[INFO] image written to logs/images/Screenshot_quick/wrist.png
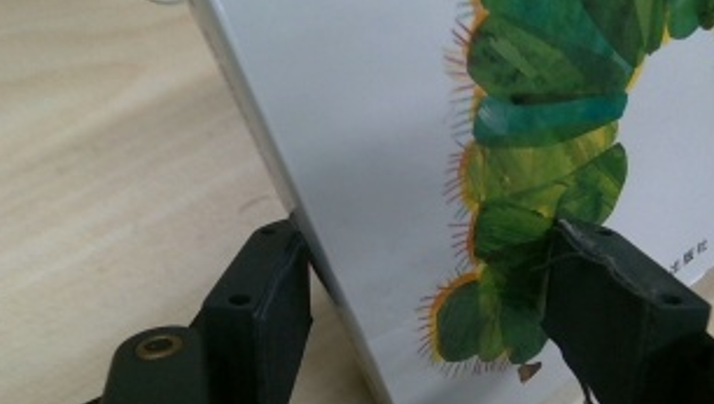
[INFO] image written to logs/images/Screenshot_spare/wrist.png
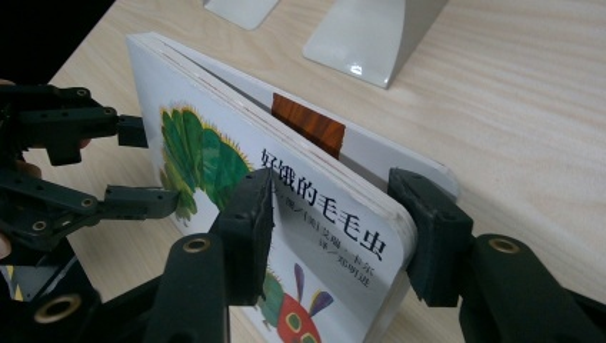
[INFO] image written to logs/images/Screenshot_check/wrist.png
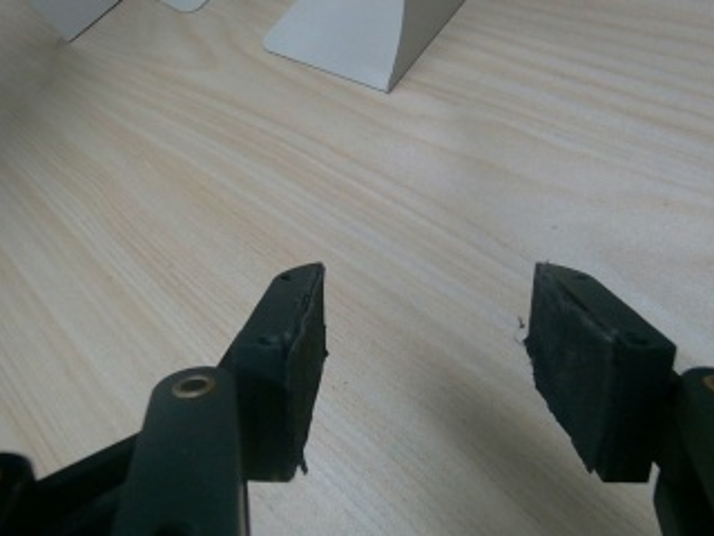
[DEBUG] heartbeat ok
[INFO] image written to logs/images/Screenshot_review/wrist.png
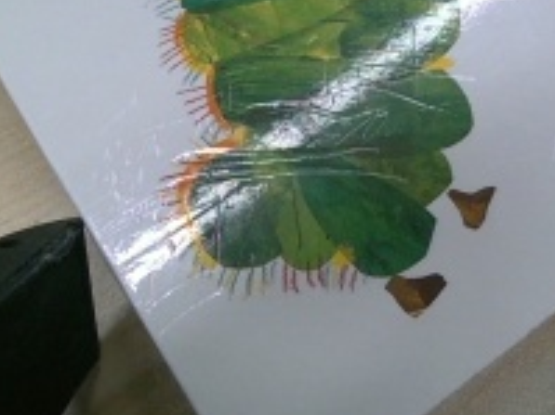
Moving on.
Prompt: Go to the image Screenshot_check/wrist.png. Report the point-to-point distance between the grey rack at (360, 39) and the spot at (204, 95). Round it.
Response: 8 centimetres.

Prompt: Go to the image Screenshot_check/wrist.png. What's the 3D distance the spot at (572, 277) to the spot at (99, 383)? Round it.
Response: 17 centimetres.

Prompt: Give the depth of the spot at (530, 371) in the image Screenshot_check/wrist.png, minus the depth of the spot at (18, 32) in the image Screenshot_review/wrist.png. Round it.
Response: 4 centimetres.

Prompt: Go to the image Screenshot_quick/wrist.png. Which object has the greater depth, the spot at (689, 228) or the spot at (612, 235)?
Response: The spot at (689, 228).

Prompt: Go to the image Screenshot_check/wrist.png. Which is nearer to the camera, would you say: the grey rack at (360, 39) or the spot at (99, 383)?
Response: The spot at (99, 383).

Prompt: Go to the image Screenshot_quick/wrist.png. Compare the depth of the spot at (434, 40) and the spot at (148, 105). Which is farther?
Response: The spot at (148, 105).

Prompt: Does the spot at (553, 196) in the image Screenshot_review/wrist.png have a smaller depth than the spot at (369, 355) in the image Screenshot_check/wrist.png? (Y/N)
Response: Y.

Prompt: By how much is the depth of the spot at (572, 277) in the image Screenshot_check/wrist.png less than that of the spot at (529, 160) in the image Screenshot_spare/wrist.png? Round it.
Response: 8 centimetres.

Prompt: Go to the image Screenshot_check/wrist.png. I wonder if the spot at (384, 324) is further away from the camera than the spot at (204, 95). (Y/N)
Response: N.

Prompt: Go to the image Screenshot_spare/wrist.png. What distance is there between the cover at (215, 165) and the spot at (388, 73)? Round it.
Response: 14 centimetres.

